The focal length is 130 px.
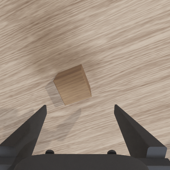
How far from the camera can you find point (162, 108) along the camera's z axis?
9.22 inches

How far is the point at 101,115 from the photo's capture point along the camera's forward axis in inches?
9.35

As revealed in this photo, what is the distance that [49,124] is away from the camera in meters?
0.243

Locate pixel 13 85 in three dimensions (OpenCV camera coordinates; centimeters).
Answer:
(-12.1, 0.1, 21.4)

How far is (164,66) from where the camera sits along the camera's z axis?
0.681 feet

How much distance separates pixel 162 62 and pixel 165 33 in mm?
41

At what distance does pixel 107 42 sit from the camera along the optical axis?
7.60 inches

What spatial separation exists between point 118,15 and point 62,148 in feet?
0.846

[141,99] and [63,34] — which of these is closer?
[63,34]

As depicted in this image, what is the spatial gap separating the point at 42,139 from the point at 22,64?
0.153 meters

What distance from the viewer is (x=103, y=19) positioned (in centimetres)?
18.2

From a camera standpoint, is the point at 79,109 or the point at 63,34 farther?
the point at 79,109

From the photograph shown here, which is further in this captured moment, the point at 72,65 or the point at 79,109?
the point at 79,109

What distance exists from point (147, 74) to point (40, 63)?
0.556 feet

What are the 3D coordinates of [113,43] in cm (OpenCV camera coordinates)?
(4.2, -6.1, 19.4)

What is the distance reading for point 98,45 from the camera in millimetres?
194

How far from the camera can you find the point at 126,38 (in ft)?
0.630

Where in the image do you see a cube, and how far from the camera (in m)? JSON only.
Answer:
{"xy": [73, 85], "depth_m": 0.173}
